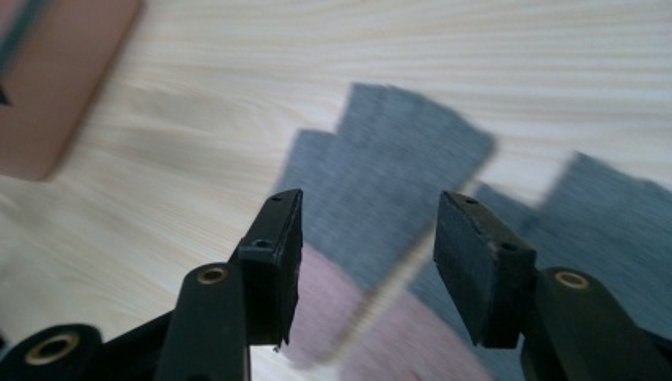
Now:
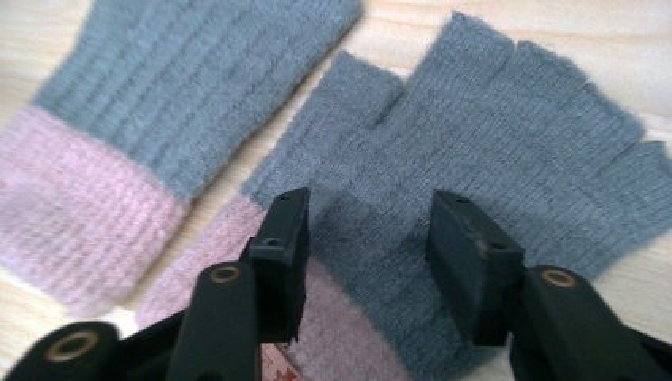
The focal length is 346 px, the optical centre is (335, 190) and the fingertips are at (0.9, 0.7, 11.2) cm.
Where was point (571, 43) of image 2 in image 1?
out of view
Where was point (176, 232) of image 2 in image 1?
[362, 315]
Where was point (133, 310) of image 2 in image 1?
[334, 369]
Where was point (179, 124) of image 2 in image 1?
[362, 237]
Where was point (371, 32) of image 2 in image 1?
[503, 163]
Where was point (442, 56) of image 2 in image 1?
[567, 189]
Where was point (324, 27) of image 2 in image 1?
[465, 162]
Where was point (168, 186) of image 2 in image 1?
[354, 280]
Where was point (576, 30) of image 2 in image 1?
out of view
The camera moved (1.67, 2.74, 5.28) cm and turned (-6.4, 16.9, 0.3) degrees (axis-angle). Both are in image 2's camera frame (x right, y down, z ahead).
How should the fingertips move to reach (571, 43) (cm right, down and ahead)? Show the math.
In image 1: out of view, so can't triangulate
Depth ≈ 11.8 cm
Right of the camera = (x - centre x) × depth / focal length = (571 - 335) × 11.8 / 346 = 8.0 cm
Down from the camera = (y - centre y) × depth / focal length = (43 - 190) × 11.8 / 346 = -5.0 cm
From the fingertips = (right, down, depth) - fingertips = (8.0, -5.0, 11.8) - (0.9, 0.7, 11.2) = (7.1, -5.7, 0.6) cm
Is that point where the fingertips would close? no
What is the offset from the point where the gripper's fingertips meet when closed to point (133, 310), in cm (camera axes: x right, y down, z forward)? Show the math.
In image 1: (334, 369)
Lens distortion: small
With the camera's turn undone = (334, 369) rotated by (6.4, -16.9, -0.3) degrees = (232, 329)
Disparity in x = 232 - 133 = 99 px
Pixels from centre = 232 - 335 = -103 px
Depth = (focal length × move right - pixels from centre × move ahead) / disparity = (346 × 1.67 - (-103) × 5.28) / 99 = (577.82 - (-543.84)) / 99 = 1121.66 / 99 = 11.3 cm
Right of the camera = (x - centre x) × depth / focal length = (133 - 335) × 11.3 / 346 = -6.6 cm
Down from the camera = (y - centre y) × depth / focal length = (310 - 190) × 11.3 / 346 = 3.9 cm
From the fingertips = (right, down, depth) - fingertips = (-6.6, 3.9, 11.3) - (0.9, 0.7, 11.2) = (-7.5, 3.2, 0.1) cm
Is that point where the fingertips would close? no
